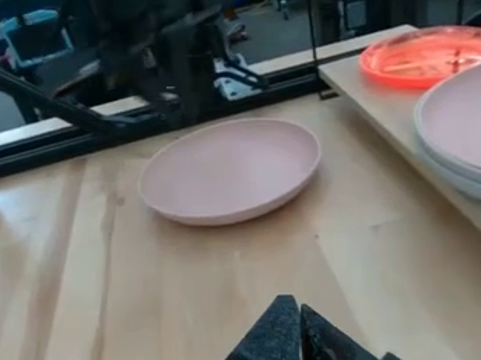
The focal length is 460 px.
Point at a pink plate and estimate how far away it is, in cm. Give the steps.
Pixel: (231, 170)
Edges: (143, 197), (319, 147)
Apparent span = √((319 - 143)² + (197 - 147)²) = 183 px
True span ≈ 18.8 cm
Depth = focal length · true span / apparent span = 460 · 18.8 / 183 = 47.3 cm
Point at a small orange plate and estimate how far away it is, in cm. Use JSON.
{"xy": [420, 57], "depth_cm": 51.4}
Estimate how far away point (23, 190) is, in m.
0.576
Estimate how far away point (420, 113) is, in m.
0.349
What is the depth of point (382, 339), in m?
0.300
